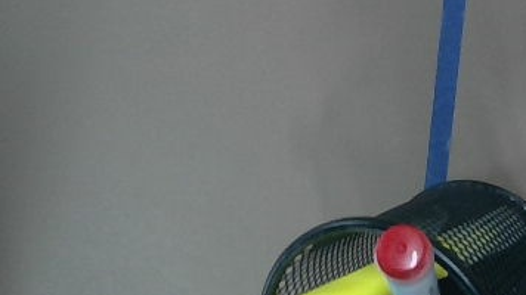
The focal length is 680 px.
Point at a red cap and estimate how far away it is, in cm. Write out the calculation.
Position in the image: (405, 250)
Endpoints: (376, 252), (432, 252)
Apparent size = 432 − 376 = 56 px
Real size ≈ 1.6 cm
Distance = focal length × real size / apparent size = 680 × 1.6 / 56 = 19.4 cm
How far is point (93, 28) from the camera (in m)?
0.409
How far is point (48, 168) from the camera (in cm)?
44.4
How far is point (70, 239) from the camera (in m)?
0.439
